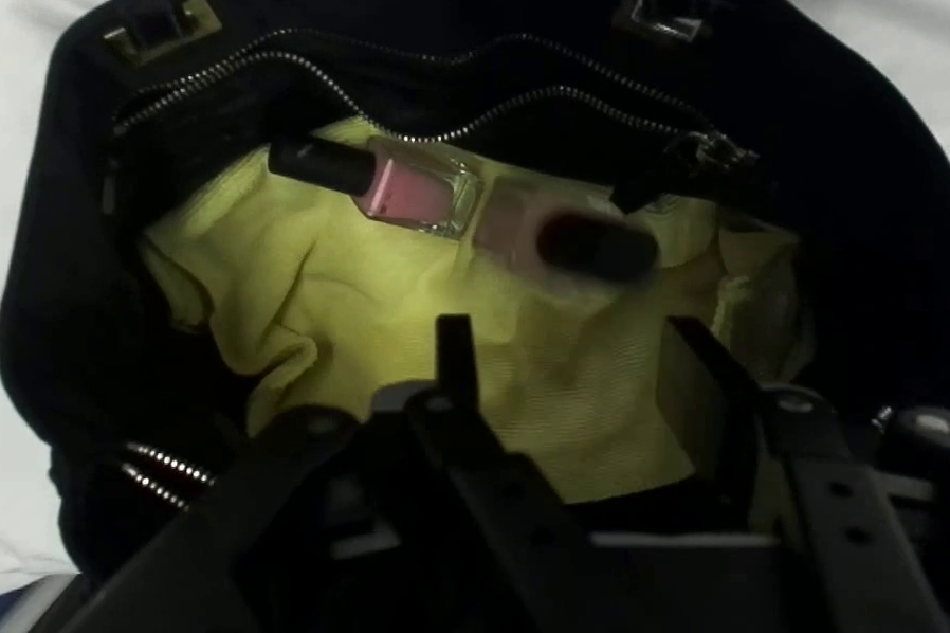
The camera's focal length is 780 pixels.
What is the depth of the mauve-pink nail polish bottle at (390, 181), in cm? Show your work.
Real size ≈ 8.1 cm
Opposite edges: (270, 150), (475, 204)
Apparent size = √((475 − 270)² + (204 − 150)²) = 212 px
Depth = focal length × real size ÷ apparent size = 780 × 8.1 ÷ 212 = 29.8 cm
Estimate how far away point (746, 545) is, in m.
0.10
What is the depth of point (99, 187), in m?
0.21
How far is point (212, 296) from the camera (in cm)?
32.9
